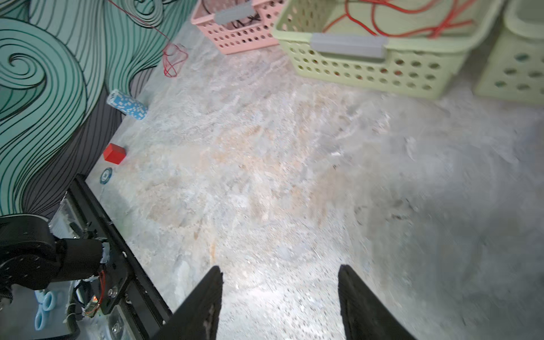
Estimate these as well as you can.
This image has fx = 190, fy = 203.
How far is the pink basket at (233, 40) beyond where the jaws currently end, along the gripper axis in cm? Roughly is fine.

38 centimeters.

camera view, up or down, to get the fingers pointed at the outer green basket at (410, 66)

Up.

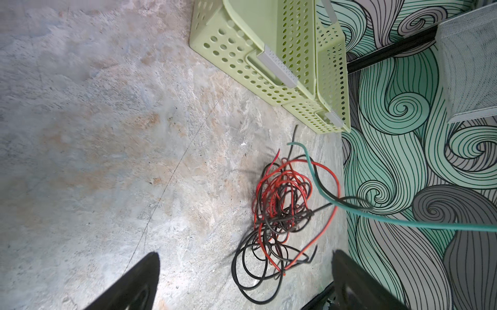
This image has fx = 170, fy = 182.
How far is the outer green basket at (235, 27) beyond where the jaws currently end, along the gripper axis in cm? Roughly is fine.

16 centimeters.

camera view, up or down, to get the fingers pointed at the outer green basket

Up.

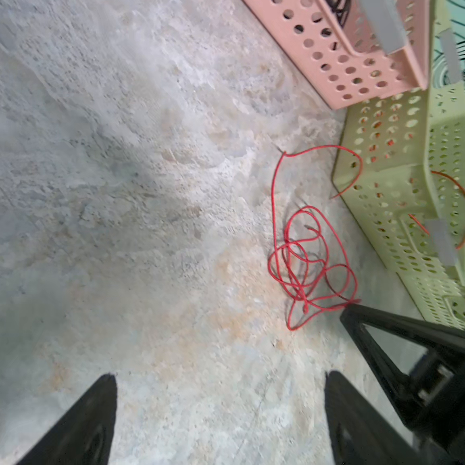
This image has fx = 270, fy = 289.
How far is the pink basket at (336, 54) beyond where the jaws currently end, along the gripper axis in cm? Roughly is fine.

20 centimeters.

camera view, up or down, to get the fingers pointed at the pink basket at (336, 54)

Up.

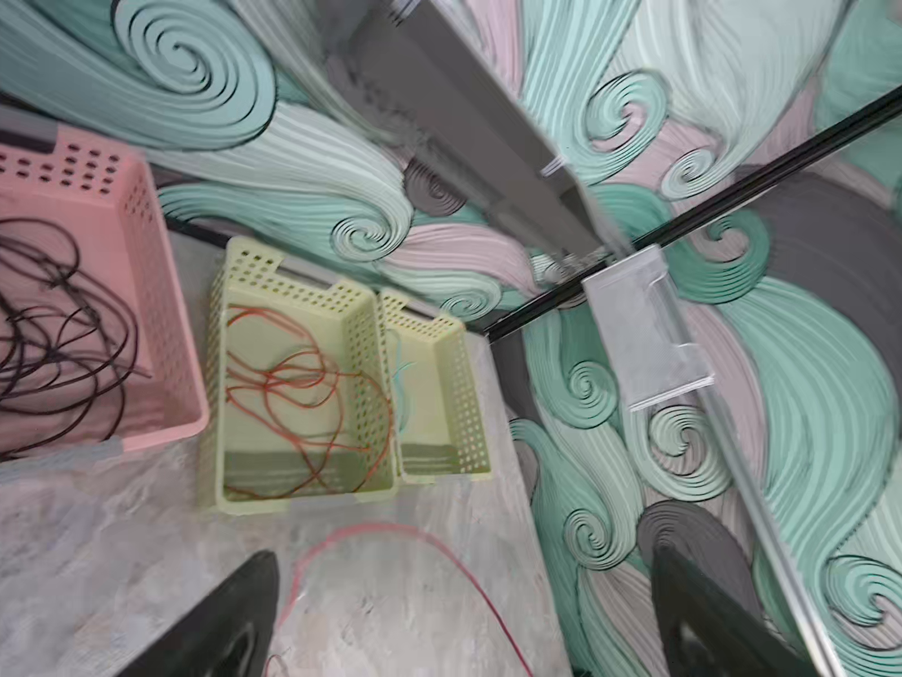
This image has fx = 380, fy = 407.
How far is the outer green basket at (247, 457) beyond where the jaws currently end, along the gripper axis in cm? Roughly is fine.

28 centimeters.

